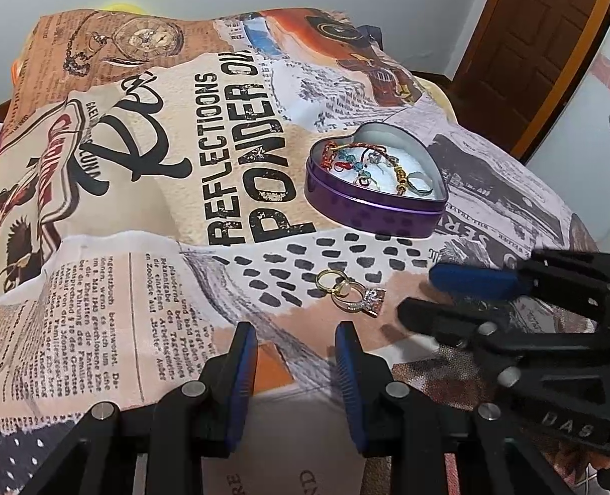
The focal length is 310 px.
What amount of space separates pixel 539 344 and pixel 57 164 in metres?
0.326

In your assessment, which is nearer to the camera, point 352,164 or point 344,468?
point 344,468

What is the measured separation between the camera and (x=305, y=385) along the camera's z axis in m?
0.121

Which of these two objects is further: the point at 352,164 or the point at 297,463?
the point at 352,164

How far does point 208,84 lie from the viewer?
0.891 feet

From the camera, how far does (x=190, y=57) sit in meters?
0.402

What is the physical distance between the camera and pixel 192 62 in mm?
289

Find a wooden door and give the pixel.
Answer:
[543, 26]

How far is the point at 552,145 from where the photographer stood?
0.884m

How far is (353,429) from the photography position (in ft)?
0.246

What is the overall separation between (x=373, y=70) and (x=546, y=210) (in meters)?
0.345

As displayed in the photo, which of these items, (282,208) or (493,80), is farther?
(493,80)

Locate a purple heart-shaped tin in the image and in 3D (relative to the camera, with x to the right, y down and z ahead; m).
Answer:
(367, 212), at (0.041, -0.023, 0.198)

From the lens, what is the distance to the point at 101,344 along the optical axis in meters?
0.106

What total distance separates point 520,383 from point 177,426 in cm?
10.9

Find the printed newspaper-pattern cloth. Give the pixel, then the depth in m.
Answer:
[106,252], 0.134 m

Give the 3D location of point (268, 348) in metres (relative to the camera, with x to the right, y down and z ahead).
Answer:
(-0.016, 0.045, 0.131)

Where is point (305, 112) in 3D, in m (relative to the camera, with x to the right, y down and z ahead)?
(0.001, -0.126, 0.270)

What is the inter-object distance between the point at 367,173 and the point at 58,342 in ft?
0.698

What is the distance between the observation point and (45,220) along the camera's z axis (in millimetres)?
144
